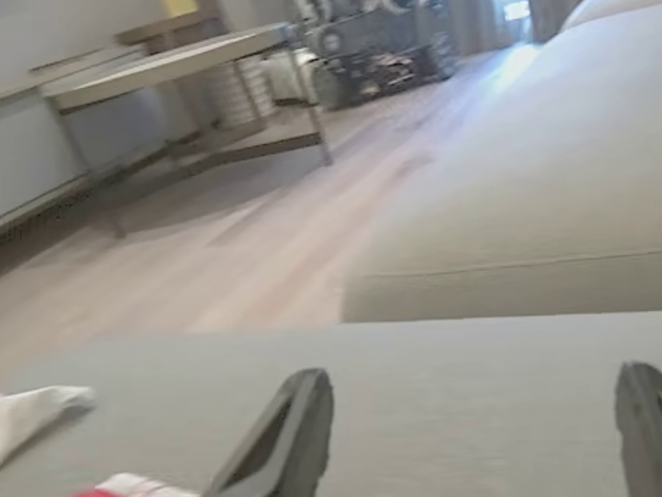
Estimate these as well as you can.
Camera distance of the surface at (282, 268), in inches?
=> roughly 68.6 inches
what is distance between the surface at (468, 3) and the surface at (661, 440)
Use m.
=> roughly 3.914 metres
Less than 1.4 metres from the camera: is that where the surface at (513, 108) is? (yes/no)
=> yes
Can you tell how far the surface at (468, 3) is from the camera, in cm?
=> roughly 372.3 centimetres
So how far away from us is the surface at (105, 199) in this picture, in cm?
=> roughly 294.4 centimetres
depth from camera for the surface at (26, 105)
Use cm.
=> roughly 262.5 centimetres
